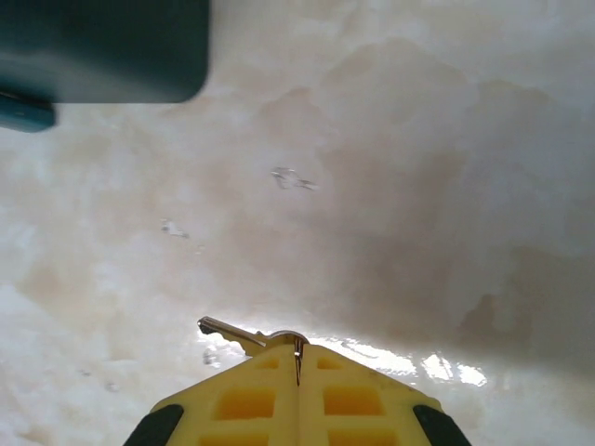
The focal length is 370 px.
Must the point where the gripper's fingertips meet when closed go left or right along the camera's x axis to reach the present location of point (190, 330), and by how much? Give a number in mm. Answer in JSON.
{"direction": "left", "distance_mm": 43}

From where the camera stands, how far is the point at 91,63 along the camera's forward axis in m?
0.092

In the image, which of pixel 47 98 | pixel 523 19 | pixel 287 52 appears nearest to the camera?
pixel 523 19

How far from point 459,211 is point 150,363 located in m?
0.135

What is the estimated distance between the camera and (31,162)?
0.530 ft

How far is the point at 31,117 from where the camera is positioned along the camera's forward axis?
14.6 cm

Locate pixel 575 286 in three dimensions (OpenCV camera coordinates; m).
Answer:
(0.080, 0.017, 0.104)

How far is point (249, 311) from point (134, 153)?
7.7 centimetres

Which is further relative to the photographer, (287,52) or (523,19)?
(287,52)

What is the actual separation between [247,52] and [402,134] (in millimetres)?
60

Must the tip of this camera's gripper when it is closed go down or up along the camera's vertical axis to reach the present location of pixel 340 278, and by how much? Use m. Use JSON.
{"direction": "up", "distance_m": 0.018}

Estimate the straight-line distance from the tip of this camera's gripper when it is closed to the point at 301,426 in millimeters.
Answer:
35

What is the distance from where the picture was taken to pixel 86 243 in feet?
0.514

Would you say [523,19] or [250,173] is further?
[250,173]

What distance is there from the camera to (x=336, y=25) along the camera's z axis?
11.6 cm

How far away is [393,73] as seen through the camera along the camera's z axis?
0.113m

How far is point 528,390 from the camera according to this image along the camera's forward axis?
0.364 ft

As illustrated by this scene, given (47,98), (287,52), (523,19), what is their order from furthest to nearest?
(47,98), (287,52), (523,19)

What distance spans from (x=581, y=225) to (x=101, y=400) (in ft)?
0.644

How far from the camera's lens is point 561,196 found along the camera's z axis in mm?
103

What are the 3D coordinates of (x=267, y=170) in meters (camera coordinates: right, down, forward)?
(-0.011, -0.020, 0.129)

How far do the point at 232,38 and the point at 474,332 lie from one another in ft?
0.416

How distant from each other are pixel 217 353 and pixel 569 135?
0.451ft

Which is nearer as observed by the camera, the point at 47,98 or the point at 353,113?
the point at 353,113

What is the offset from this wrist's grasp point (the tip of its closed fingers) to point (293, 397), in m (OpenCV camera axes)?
(-0.001, -0.004, -0.027)

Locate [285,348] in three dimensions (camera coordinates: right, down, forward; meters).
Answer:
(-0.003, 0.029, 0.087)

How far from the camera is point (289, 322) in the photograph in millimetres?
132
